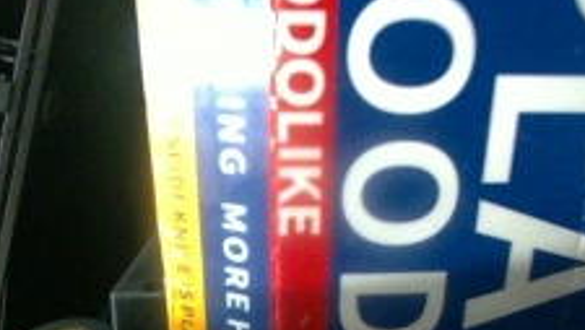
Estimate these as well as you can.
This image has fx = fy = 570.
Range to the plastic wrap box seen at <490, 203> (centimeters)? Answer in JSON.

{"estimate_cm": 5.9}

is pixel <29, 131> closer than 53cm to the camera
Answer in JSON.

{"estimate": false}

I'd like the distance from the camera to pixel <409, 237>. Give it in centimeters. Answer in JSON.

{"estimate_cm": 6.0}

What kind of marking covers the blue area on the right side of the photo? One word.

Lettering

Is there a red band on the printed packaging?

Yes, there's a red band.

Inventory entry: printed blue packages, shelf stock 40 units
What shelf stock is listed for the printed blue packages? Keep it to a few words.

40 units

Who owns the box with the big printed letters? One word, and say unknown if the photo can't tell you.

Unknown

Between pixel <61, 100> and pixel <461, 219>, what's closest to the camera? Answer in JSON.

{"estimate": "pixel <461, 219>"}

